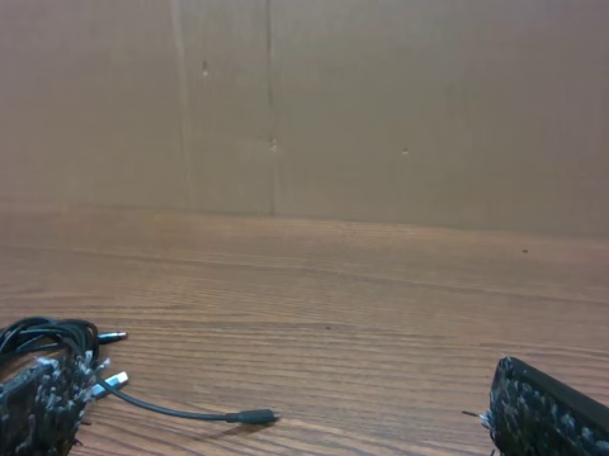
Using depth, how far is the plug at (256,416) from point (112,419)?
11.1 centimeters
Less than 50 centimeters between the lens and the plug at (256,416)? (Y/N)
Y
40 centimeters — is point (418,113) closer than that to the camera? (Y/N)
N
I want to know how far point (418,113) is from point (547,430).
52.8 centimeters
